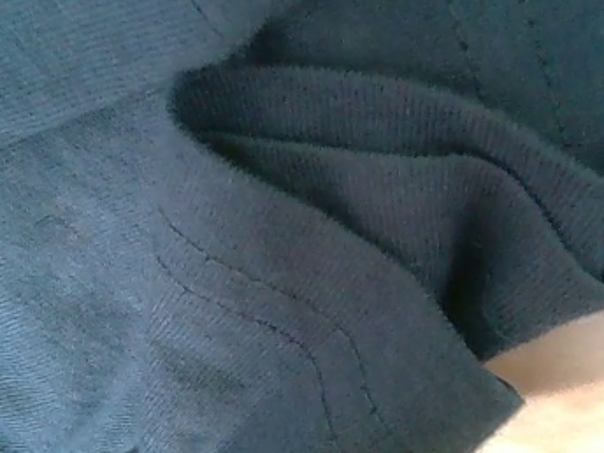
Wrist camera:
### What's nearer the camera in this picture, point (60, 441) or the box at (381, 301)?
box not visible

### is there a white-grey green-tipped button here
no

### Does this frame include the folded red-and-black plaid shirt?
no

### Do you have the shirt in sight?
yes

